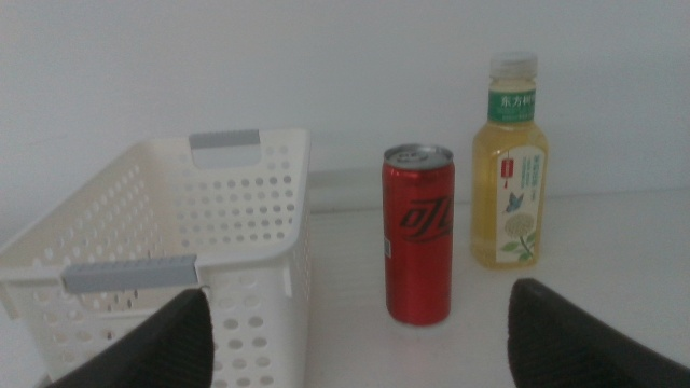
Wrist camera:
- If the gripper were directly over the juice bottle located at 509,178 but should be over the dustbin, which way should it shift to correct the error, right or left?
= left
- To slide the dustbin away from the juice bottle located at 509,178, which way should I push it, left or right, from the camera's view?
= left
